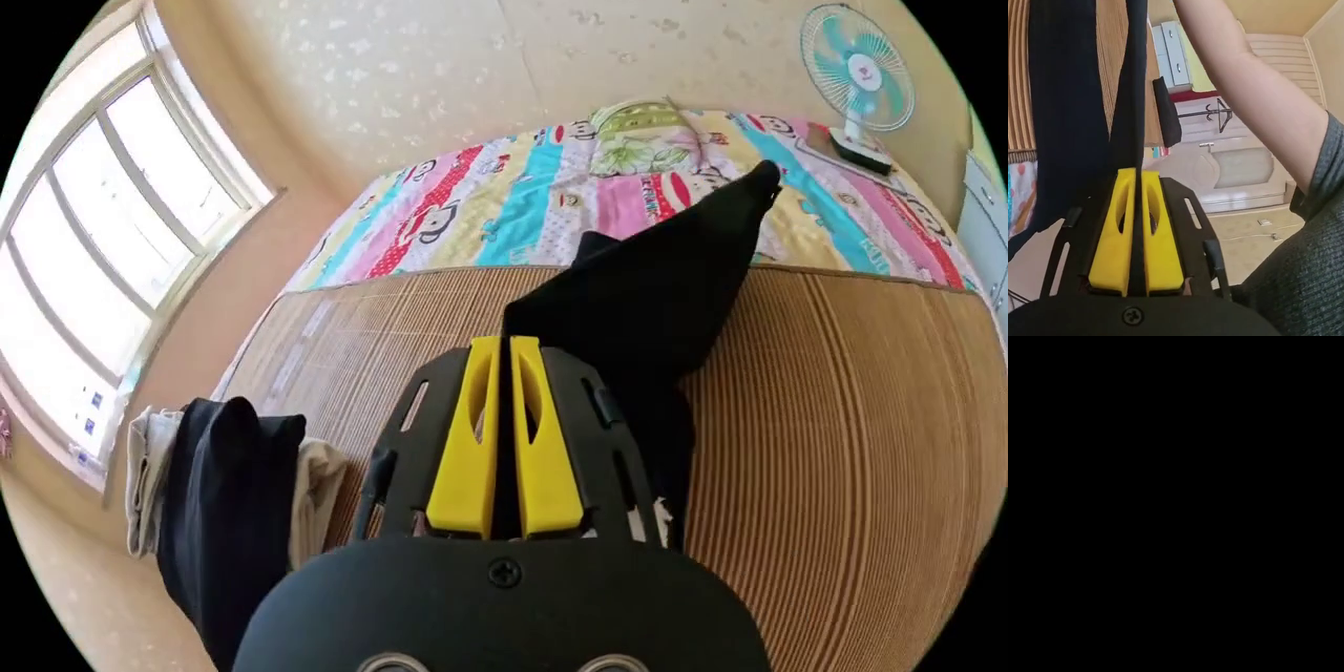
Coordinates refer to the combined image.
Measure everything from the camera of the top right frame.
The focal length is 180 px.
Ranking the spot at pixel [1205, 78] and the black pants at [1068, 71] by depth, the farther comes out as the spot at pixel [1205, 78].
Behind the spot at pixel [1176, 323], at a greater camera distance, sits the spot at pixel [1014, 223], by 74 millimeters.
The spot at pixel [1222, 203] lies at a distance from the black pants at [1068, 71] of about 2807 millimeters.
